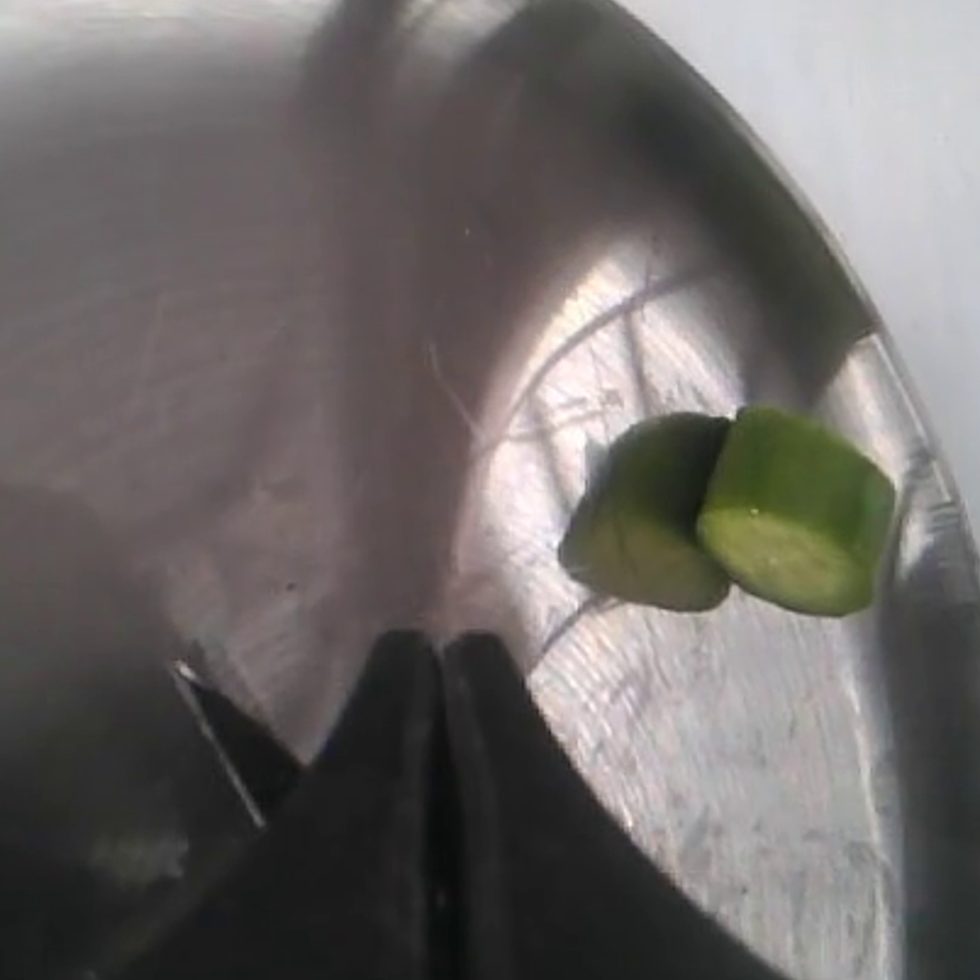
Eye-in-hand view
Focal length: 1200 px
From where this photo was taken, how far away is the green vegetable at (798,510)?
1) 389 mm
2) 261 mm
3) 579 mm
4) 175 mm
4)
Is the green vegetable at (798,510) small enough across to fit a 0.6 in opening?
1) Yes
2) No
2)
